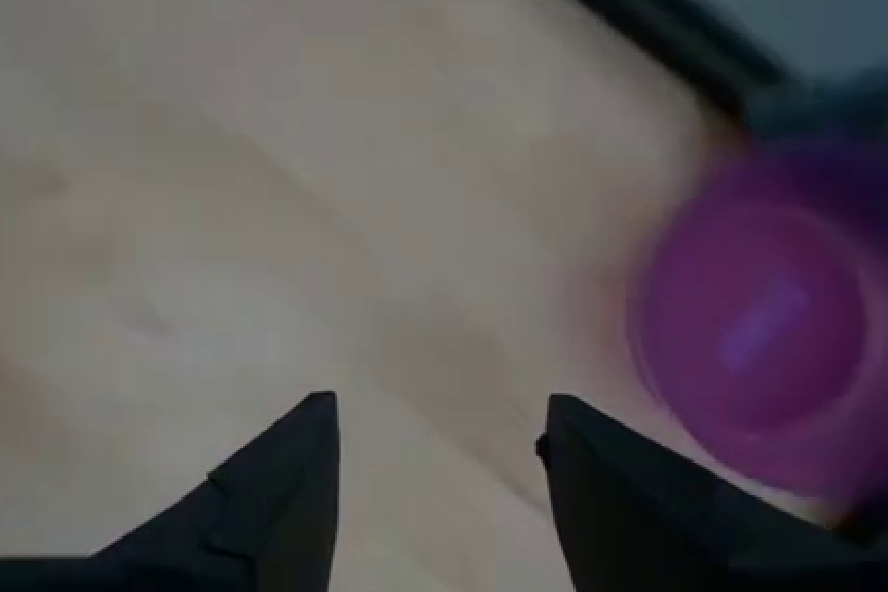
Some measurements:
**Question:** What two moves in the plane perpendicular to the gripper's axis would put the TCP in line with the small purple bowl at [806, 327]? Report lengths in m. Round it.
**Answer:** It's 0.16 m right and 0.04 m down in the gripper's frame.

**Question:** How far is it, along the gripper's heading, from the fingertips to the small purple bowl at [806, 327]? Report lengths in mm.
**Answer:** Approx. 146 mm.

